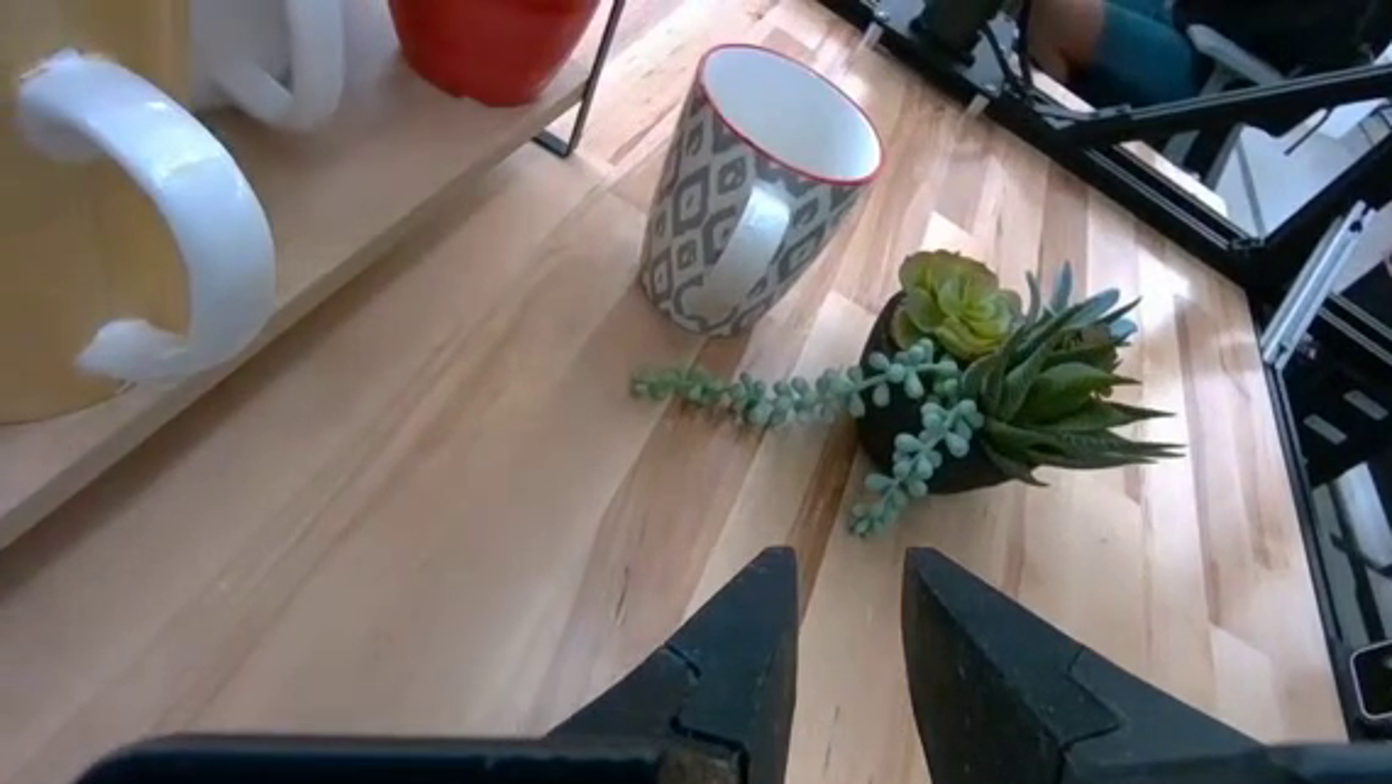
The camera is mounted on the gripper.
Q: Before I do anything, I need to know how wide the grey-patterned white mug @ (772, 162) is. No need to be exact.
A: Approx. 3 in
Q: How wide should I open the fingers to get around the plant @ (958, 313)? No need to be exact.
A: Approx. 2 in
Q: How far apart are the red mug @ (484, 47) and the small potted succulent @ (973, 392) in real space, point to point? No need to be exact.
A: Approx. 9 in
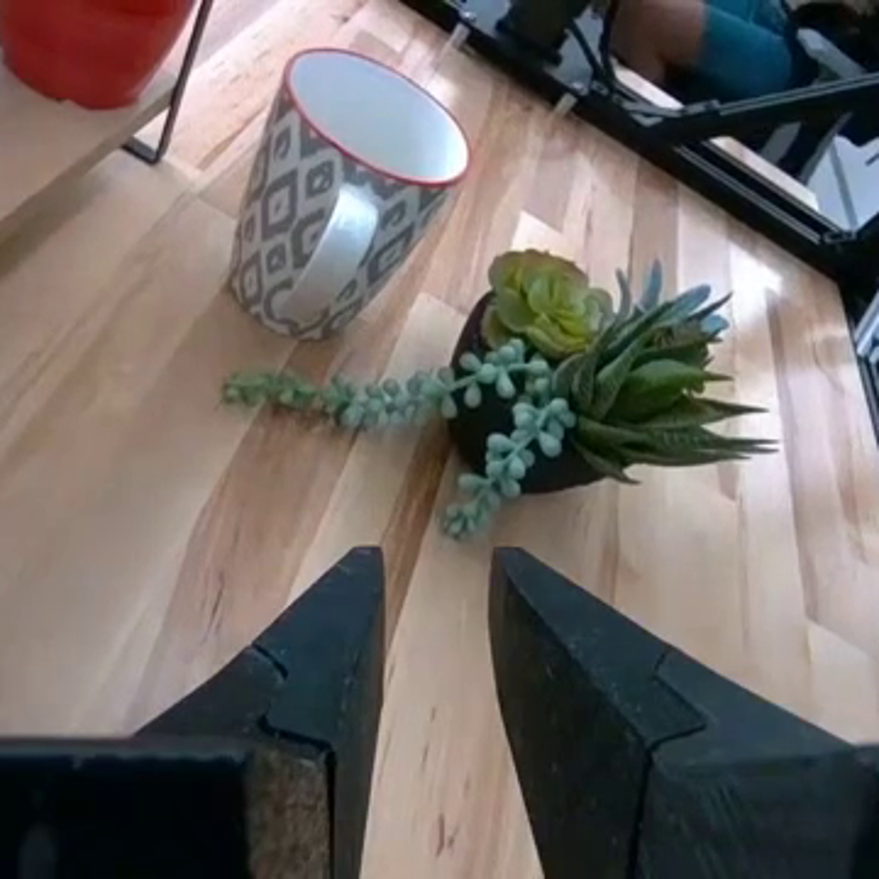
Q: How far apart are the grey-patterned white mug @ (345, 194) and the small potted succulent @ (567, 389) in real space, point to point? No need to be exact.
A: Approx. 5 in
